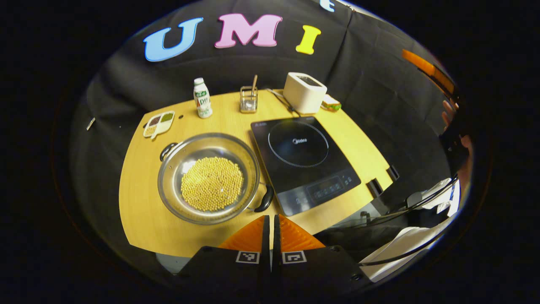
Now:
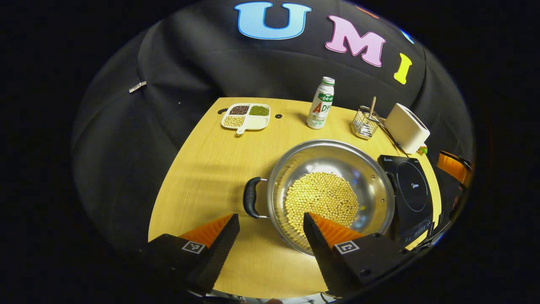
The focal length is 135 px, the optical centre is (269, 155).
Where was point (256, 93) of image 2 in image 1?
[172, 101]
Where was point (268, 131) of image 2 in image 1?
[171, 131]
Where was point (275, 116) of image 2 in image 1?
[178, 118]
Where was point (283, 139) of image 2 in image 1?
[179, 133]
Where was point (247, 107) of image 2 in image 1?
[159, 117]
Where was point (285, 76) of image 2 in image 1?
[185, 82]
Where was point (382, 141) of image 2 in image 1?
[274, 109]
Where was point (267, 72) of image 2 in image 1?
[171, 84]
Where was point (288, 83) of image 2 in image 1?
[189, 87]
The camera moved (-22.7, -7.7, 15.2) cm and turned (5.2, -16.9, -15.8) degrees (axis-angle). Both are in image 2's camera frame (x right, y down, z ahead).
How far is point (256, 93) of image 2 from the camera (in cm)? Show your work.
Match in image 1: (172, 101)
Lens distortion: too large to triangulate
Depth by eye ≈ 58.7 cm
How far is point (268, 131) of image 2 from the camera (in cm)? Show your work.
Match in image 1: (171, 131)
Lens distortion: too large to triangulate
Depth by eye ≈ 42.4 cm
